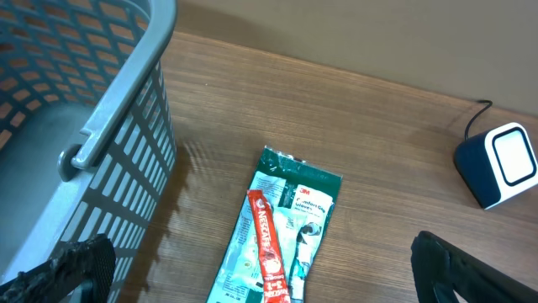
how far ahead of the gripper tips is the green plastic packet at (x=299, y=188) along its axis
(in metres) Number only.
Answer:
0.293
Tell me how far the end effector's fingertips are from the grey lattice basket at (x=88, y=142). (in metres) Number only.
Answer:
0.121
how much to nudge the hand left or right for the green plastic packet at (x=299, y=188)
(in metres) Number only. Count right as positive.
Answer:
+0.046
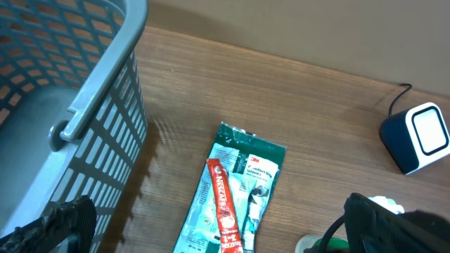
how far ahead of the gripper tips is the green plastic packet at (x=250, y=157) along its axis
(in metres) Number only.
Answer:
0.292
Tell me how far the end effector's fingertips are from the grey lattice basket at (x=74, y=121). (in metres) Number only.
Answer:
0.119
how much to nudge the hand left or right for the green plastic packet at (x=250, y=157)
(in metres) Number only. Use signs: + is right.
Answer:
+0.046
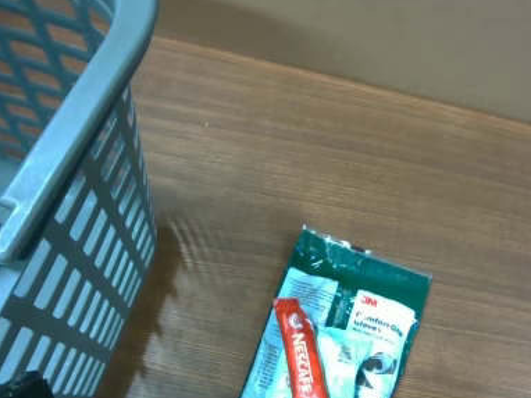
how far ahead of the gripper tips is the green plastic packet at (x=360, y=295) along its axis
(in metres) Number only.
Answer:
0.292
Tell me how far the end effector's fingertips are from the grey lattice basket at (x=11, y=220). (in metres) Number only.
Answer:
0.120
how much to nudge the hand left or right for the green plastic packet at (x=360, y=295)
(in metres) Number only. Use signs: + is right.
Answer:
+0.046
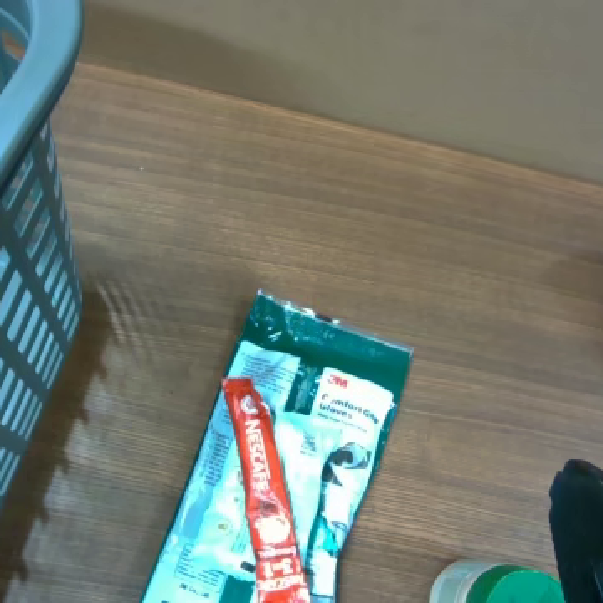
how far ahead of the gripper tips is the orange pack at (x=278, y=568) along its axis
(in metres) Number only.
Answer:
0.165
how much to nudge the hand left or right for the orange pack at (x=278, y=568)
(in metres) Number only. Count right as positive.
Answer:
+0.007
